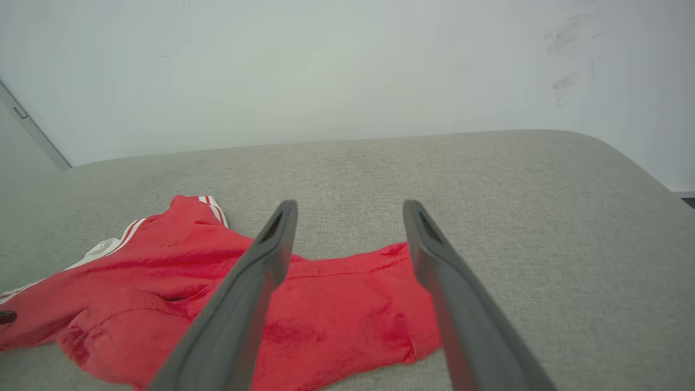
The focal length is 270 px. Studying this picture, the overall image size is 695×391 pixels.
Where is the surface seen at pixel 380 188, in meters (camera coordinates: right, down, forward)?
(0.042, -0.004, 0.329)

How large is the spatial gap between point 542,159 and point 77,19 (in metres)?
0.96

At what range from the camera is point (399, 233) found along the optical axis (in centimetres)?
26.9

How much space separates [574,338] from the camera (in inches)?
7.08

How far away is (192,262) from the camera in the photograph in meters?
0.23

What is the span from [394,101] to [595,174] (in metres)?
0.38

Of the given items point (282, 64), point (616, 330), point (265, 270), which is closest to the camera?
point (265, 270)

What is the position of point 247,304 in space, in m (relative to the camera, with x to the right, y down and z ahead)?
(-0.025, 0.029, 0.067)

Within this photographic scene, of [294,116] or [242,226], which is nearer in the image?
[242,226]

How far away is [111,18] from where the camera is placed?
1.806 feet

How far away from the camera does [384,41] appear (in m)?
0.52

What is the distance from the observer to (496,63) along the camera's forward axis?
0.52 meters

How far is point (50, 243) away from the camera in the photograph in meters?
0.33

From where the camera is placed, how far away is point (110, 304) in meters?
0.19

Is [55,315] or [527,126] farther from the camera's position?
[527,126]

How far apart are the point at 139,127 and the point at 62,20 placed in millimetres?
276

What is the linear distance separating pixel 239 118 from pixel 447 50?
1.625 ft

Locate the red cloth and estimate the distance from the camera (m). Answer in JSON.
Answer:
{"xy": [336, 320], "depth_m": 0.190}
